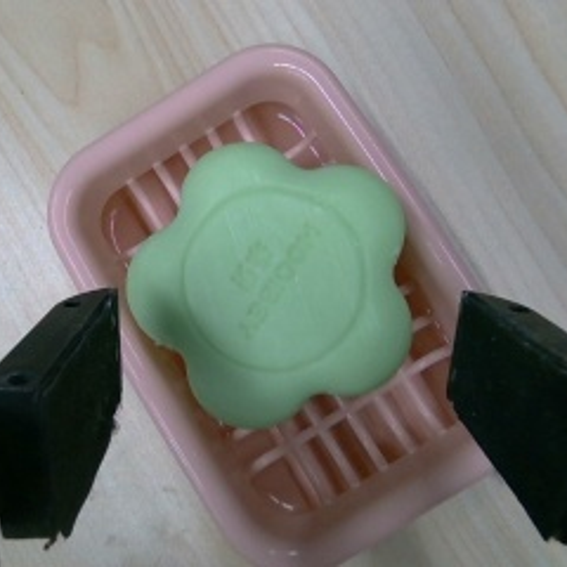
- Could you estimate how far the green flower-shaped soap bar is from the camera? Round it.
- 11 cm
- The green flower-shaped soap bar width? Round it.
- 6 cm
- Estimate the distance from the camera to the pink soap dish. Round it.
- 14 cm
